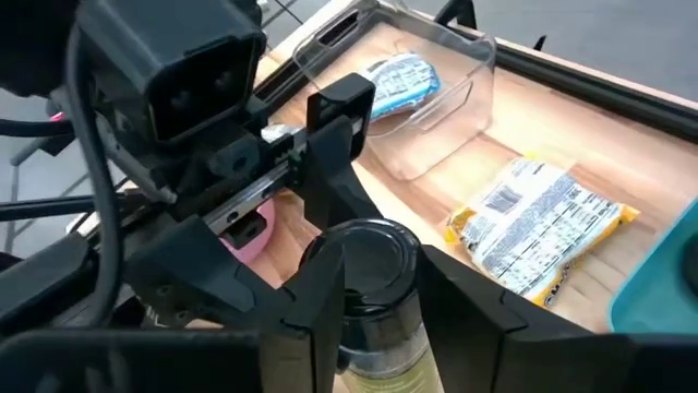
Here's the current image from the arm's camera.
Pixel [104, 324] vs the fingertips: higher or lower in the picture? lower
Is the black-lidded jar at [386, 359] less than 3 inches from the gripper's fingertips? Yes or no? yes
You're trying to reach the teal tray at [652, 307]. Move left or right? right
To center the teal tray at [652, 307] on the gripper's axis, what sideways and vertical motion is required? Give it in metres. right: 0.231 metres, down: 0.123 metres
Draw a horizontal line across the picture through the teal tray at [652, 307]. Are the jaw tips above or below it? above
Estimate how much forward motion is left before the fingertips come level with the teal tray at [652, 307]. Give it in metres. about 0.136 metres
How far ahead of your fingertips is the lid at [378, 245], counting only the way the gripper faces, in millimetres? about 14 millimetres
